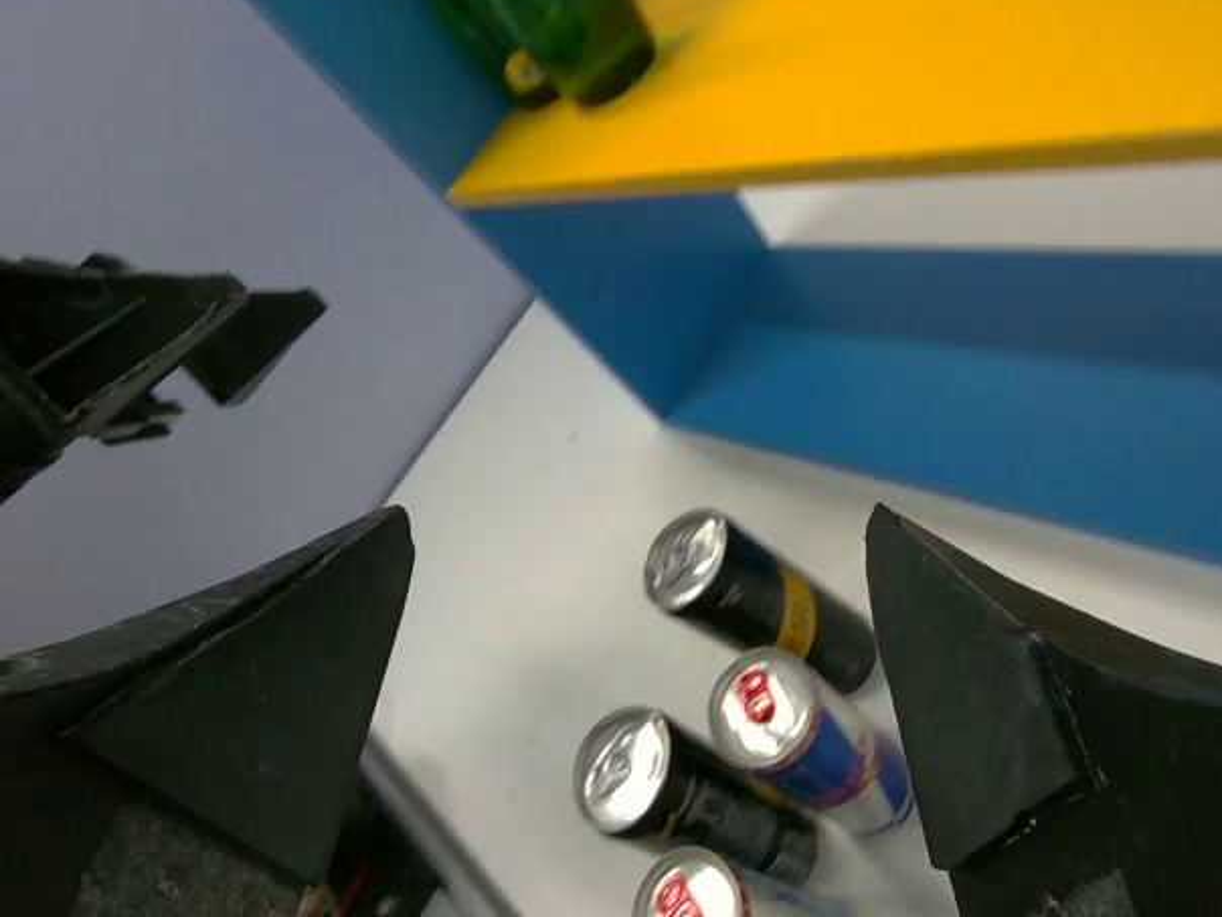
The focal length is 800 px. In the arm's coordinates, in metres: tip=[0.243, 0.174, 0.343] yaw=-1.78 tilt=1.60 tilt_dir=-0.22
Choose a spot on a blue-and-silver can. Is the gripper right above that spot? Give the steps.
Blue-and-silver can: at (779, 723)
Spot straight below the gripper: (1065, 880)
Offset right in the picture ≈ -0.072 m
Offset up in the picture ≈ 0.044 m
Picture right, in the arm's axes = (cos(yaw), sin(yaw)) = (cos(-1.78), sin(-1.78)) = (-0.208, -0.978)
Picture up, in the arm's axes = (-sin(yaw), cos(yaw)) = (0.978, -0.208)
Move = offset right × picture right + offset up × picture up = -0.072 × (-0.208, -0.978) + 0.044 × (0.978, -0.208) = (0.058, 0.061) m
Goal = tip + move = (0.243, 0.174) + (0.058, 0.061) = (0.301, 0.235) m
Distance to move = √(0.058² + 0.061²) = 0.084 m
Lined up (within 0.02 m)? 0.084 ≥ 0.02, so no
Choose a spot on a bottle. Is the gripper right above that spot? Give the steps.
Bottle: at (563, 1)
Spot straight below the gripper: (1065, 880)
Offset right in the picture ≈ -0.059 m
Offset up in the picture ≈ 0.342 m
Picture right, in the arm's axes = (cos(yaw), sin(yaw)) = (cos(-1.78), sin(-1.78)) = (-0.208, -0.978)
Picture up, in the arm's axes = (-sin(yaw), cos(yaw)) = (0.978, -0.208)
Move = offset right × picture right + offset up × picture up = -0.059 × (-0.208, -0.978) + 0.342 × (0.978, -0.208) = (0.347, -0.013) m
Goal = tip + move = (0.243, 0.174) + (0.347, -0.013) = (0.590, 0.161) m
Distance to move = √(0.347² + (-0.013)²) = 0.347 m
Lined up (within 0.02 m)? 0.347 ≥ 0.02, so no
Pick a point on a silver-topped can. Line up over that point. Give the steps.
Silver-topped can: at (690, 881)
Spot straight below the gripper: (1065, 880)
Offset right in the picture ≈ -0.118 m
Offset up in the picture ≈ -0.011 m
Picture right, in the arm's axes = (cos(yaw), sin(yaw)) = (cos(-1.78), sin(-1.78)) = (-0.208, -0.978)
Picture up, in the arm's axes = (-sin(yaw), cos(yaw)) = (0.978, -0.208)
Move = offset right × picture right + offset up × picture up = -0.118 × (-0.208, -0.978) + (-0.011) × (0.978, -0.208) = (0.014, 0.118) m
Goal = tip + move = (0.243, 0.174) + (0.014, 0.118) = (0.257, 0.292) m
Distance to move = √(0.014² + 0.118²) = 0.119 m
Lined up before the move (within 0.02 m)? 0.119 ≥ 0.02, so no
